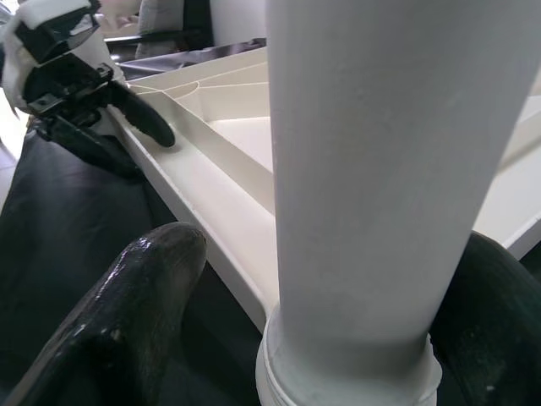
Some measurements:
For the log: distance between the leg near [380, 187] and the spot at pixel [465, 260] (centimetres)? A rough figure will do.
Answer: 3 cm
How far does the camera sit from the spot at pixel [465, 260] (centimetres)? A rough figure will do.
Answer: 7 cm
Checking: how far is the spot at pixel [481, 383] from my camera right now (centimetres)? A rough figure will do.
Answer: 6 cm
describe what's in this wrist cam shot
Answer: A white cylindrical piece with a rimmed end is up close between the black gripper fingers, with a white ribbed panel or tray on a black surface behind it and another robot gripper with black fingers at the upper left.
